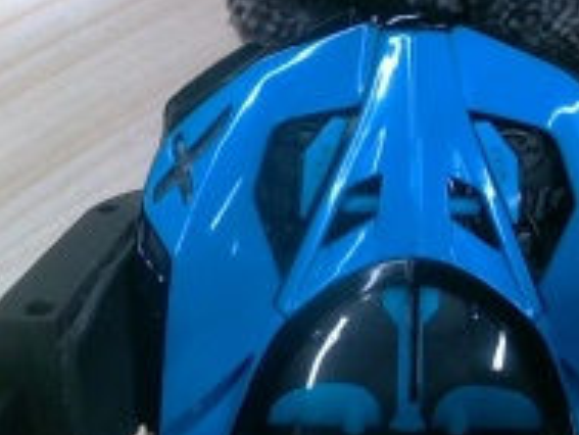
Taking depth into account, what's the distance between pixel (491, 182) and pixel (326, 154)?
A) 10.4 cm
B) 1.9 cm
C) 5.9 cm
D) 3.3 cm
B) 1.9 cm
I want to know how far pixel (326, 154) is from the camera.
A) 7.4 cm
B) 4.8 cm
A) 7.4 cm
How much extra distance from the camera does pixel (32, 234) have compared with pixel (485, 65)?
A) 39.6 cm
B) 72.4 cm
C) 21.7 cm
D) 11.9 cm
D) 11.9 cm
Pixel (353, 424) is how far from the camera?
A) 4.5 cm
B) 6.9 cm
B) 6.9 cm
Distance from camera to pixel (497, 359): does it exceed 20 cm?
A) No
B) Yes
A) No
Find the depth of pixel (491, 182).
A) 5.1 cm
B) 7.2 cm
B) 7.2 cm
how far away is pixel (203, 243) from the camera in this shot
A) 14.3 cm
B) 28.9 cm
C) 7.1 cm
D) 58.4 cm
C) 7.1 cm
